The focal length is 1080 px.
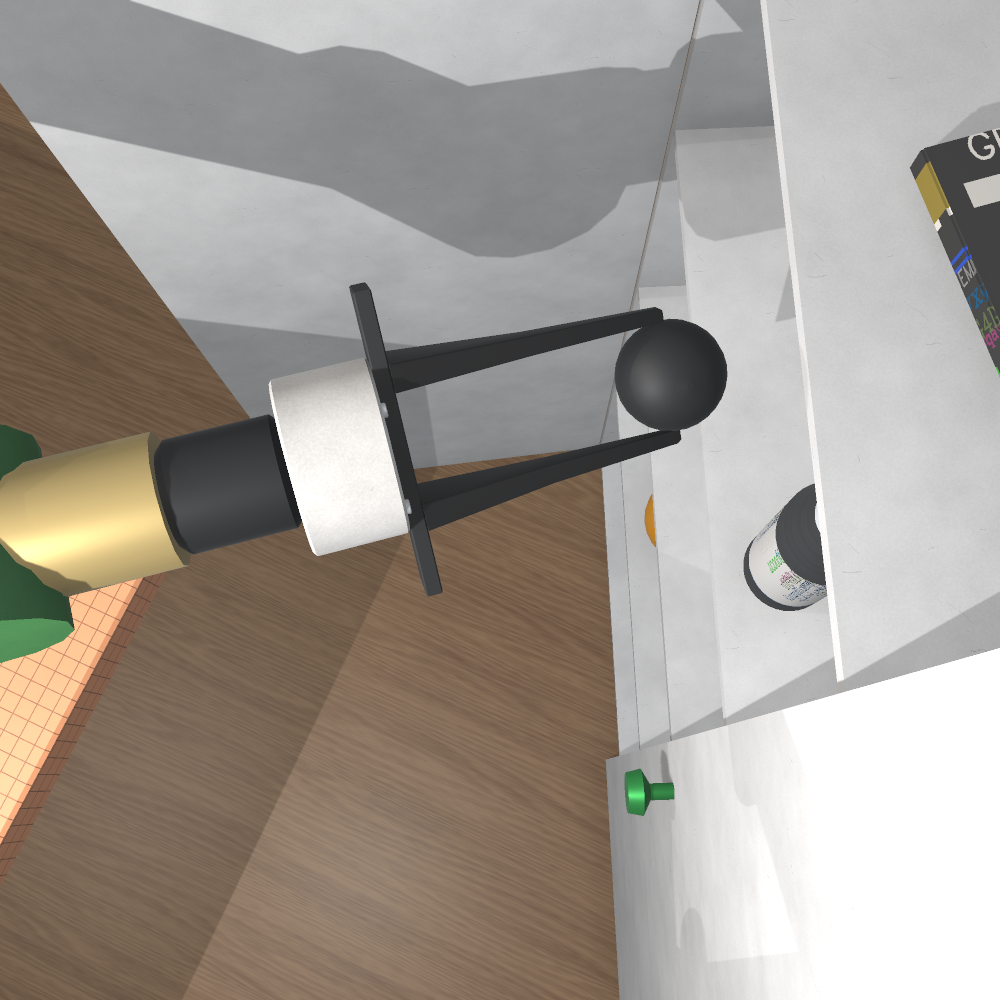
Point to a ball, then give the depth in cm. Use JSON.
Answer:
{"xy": [671, 375], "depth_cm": 36.8}

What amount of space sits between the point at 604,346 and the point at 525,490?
1.972 ft

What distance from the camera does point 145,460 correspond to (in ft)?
1.138

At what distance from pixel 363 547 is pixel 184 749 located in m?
0.293

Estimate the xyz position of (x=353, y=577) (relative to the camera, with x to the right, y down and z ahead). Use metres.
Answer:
(-0.166, 0.088, 1.226)

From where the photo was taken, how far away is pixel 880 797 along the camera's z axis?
274 mm

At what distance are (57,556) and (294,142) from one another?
351mm

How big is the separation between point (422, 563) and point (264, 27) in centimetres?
29.9

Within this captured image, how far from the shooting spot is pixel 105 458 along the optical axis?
1.144 ft

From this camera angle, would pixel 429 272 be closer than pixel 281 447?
No

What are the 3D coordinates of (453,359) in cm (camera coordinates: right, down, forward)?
(-1.5, -4.7, 36.1)

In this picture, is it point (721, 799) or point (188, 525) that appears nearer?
point (188, 525)

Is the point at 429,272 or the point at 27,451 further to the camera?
the point at 429,272

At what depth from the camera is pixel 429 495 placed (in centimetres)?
37.9

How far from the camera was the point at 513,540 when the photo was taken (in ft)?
4.045

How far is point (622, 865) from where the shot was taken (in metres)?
1.013

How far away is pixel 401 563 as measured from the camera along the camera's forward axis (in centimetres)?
122.9

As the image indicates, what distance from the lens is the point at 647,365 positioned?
37.1cm
